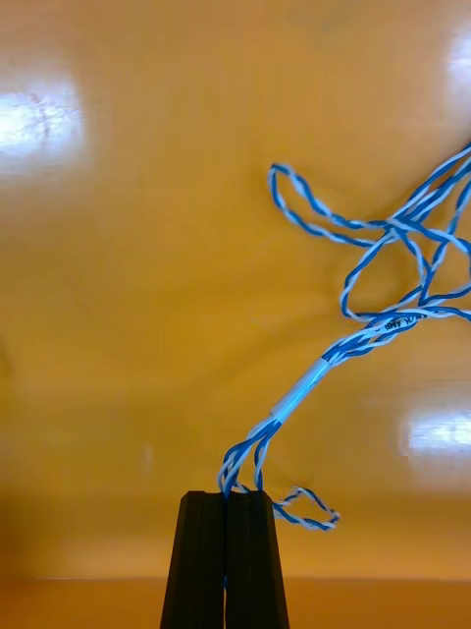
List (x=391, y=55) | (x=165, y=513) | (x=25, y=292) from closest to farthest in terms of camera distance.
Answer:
(x=391, y=55) < (x=25, y=292) < (x=165, y=513)

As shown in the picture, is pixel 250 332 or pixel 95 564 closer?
pixel 250 332

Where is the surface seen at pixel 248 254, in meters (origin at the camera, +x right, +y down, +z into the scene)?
(0.006, -0.017, 0.111)

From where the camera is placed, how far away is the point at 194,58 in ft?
0.307

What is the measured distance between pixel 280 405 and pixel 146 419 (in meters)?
0.047

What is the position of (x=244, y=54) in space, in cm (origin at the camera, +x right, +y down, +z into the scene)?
(0.4, -6.3, 9.3)

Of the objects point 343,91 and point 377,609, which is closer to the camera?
point 343,91

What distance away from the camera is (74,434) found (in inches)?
5.55

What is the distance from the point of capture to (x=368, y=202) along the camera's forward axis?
0.341 feet

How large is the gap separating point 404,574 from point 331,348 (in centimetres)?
11.2

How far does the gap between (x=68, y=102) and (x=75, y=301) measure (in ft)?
0.181

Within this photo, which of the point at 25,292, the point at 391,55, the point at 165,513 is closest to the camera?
the point at 391,55

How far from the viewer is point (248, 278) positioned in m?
0.114

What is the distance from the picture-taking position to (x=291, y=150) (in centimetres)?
10.0

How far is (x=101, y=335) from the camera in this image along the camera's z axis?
124 mm

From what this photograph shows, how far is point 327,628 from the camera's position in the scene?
0.151 m

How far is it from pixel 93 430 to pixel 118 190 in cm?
8.5

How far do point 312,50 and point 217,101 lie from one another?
0.025 meters

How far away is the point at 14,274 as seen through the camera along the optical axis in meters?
0.117

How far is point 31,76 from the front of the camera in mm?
97

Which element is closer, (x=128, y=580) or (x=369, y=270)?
(x=369, y=270)

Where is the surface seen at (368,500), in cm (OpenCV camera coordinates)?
(5.3, 7.0, 14.5)

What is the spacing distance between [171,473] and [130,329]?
0.060 meters
